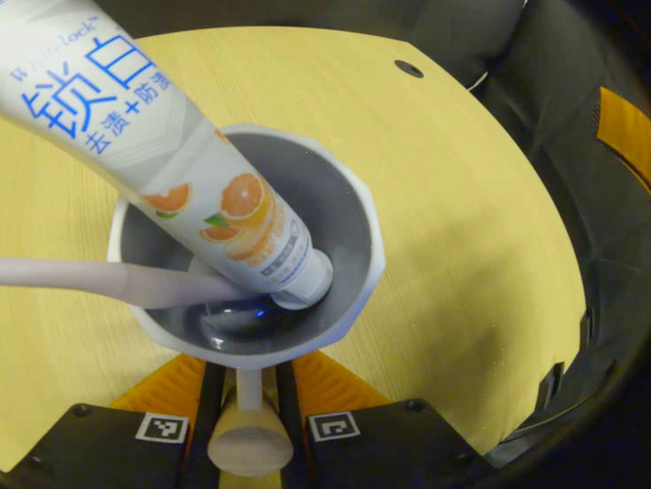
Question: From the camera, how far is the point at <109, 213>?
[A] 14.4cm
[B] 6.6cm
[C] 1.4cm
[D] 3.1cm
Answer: A

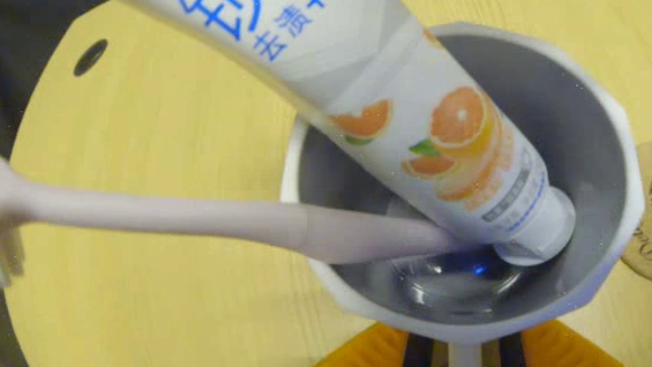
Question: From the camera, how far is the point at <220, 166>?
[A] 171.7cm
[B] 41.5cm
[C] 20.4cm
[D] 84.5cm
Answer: C

